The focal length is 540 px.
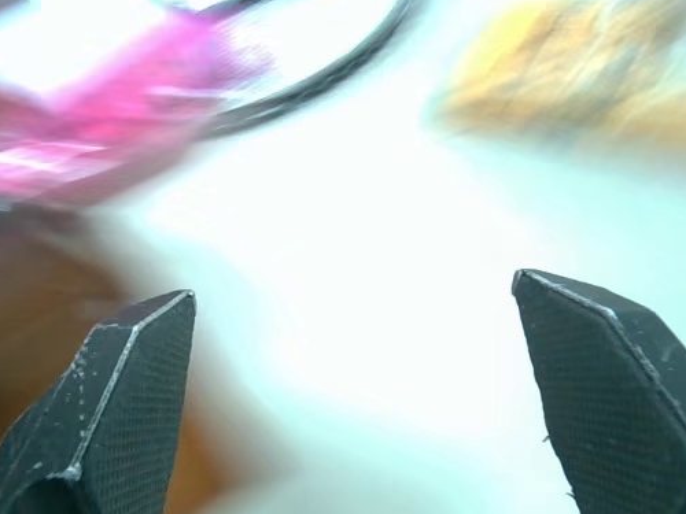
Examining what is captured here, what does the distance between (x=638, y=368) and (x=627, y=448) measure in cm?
1.1

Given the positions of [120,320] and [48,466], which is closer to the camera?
[48,466]

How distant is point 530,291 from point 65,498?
78mm

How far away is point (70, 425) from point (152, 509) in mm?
22

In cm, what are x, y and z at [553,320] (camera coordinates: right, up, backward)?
(3.3, -1.0, -8.8)

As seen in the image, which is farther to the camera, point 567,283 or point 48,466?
point 567,283

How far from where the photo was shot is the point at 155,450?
0.245ft

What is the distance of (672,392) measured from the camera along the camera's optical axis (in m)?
0.063

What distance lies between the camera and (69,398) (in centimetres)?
6.1

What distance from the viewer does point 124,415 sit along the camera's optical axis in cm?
6.5

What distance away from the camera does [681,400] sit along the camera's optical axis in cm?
6.3

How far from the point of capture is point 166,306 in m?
0.085

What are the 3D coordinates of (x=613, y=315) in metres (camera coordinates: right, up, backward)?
(0.036, -0.008, -0.074)

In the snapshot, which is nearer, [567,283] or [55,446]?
[55,446]

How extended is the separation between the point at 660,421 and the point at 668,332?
14 millimetres

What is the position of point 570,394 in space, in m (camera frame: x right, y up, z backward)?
(0.034, -0.021, -0.084)

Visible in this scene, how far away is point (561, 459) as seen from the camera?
0.287 feet

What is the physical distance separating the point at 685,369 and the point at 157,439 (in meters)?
0.069

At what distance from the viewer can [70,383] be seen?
0.205 feet

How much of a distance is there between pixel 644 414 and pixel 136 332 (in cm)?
6.4

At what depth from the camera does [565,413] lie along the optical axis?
85mm
